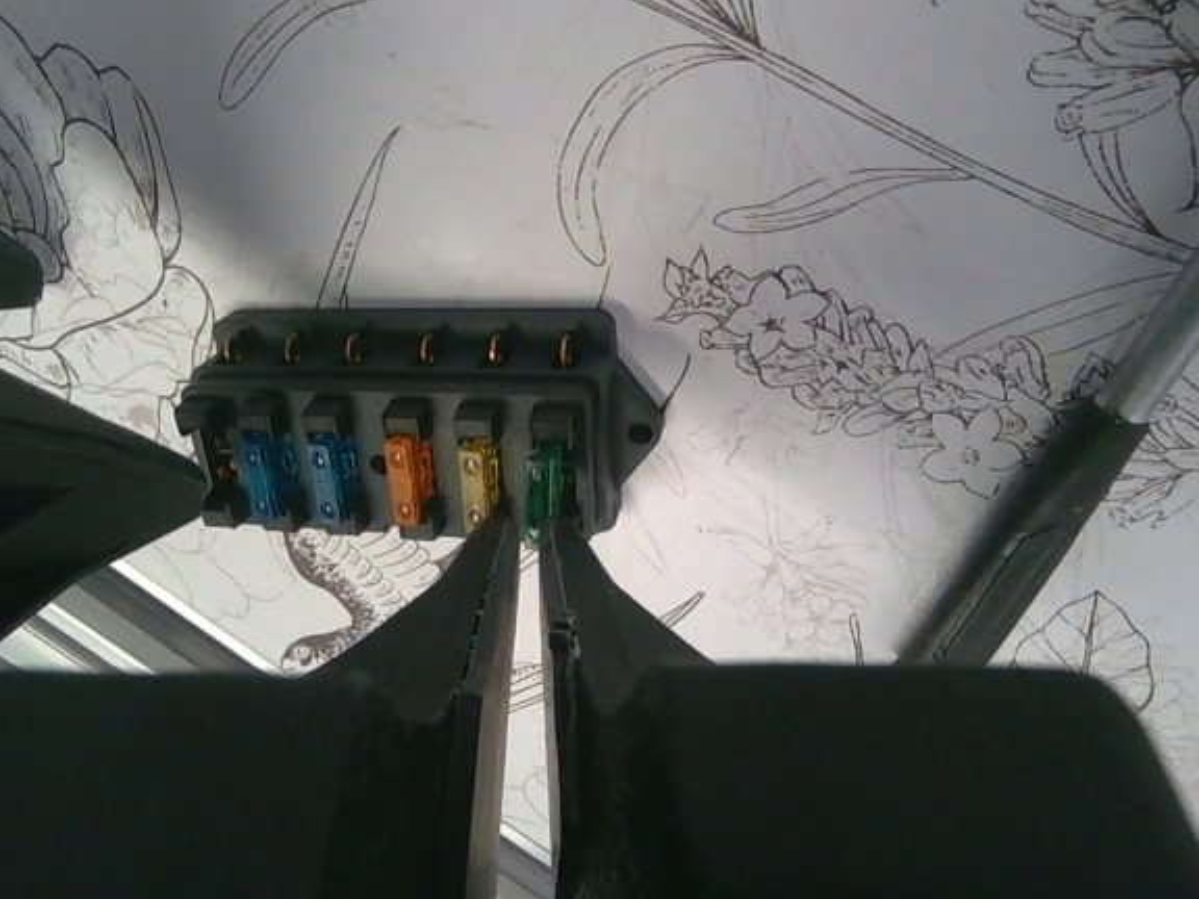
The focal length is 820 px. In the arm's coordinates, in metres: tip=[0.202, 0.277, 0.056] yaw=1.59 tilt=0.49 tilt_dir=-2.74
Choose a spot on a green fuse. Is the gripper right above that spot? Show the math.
Green fuse: pixel (544, 483)
Where the gripper would land: (527, 495)
Error right in the image ≈ 0.003 m
Error up in the image ≈ 0.003 m
Image right, in the arm's axes = (cos(yaw), sin(yaw)) = (cos(1.59), sin(1.59)) = (-0.019, 1.000)
Image up, in the arm's axes = (-sin(yaw), cos(yaw)) = (-1.000, -0.019)
Move = error right * image right + error up * image up = 0.003 * (-0.019, 1.000) + 0.003 * (-1.000, -0.019) = (-0.003, 0.003) m
Goal = tip + move = (0.202, 0.277) + (-0.003, 0.003) = (0.199, 0.280) m
Distance to move = sqrt((-0.003)^2 + 0.003^2) = 0.004 m
Lined up (within 0.02 m)? 0.004 < 0.02, so yes
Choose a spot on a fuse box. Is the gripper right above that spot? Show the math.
Fuse box: pixel (419, 361)
Where the gripper would land: (527, 495)
Error right in the image ≈ -0.027 m
Error up in the image ≈ 0.022 m
Image right, in the arm's axes = (cos(yaw), sin(yaw)) = (cos(1.59), sin(1.59)) = (-0.019, 1.000)
Image up, in the arm's axes = (-sin(yaw), cos(yaw)) = (-1.000, -0.019)
Move = error right * image right + error up * image up = -0.027 * (-0.019, 1.000) + 0.022 * (-1.000, -0.019) = (-0.021, -0.027) m
Goal = tip + move = (0.202, 0.277) + (-0.021, -0.027) = (0.181, 0.250) m
Distance to move = sqrt((-0.021)^2 + (-0.027)^2) = 0.034 m
Lined up (within 0.02 m)? 0.034 >= 0.02, so no
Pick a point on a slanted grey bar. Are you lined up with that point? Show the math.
Slanted grey bar: pixel (1075, 475)
Where the gripper would land: (527, 495)
Error right in the image ≈ 0.107 m
Error up in the image ≈ 0.004 m
Image right, in the arm's axes = (cos(yaw), sin(yaw)) = (cos(1.59), sin(1.59)) = (-0.019, 1.000)
Image up, in the arm's axes = (-sin(yaw), cos(yaw)) = (-1.000, -0.019)
Move = error right * image right + error up * image up = 0.107 * (-0.019, 1.000) + 0.004 * (-1.000, -0.019) = (-0.006, 0.107) m
Goal = tip + move = (0.202, 0.277) + (-0.006, 0.107) = (0.196, 0.384) m
Distance to move = sqrt((-0.006)^2 + 0.107^2) = 0.107 m
Lined up (within 0.02 m)? 0.107 >= 0.02, so no
